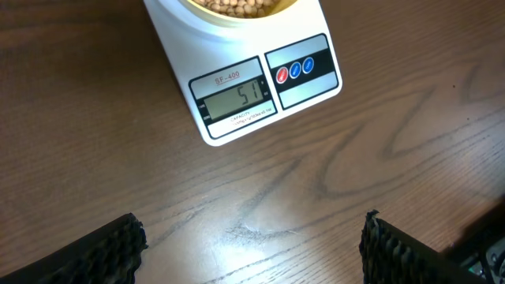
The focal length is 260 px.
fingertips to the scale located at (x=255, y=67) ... 17 cm
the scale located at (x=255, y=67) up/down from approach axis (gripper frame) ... 3 cm up
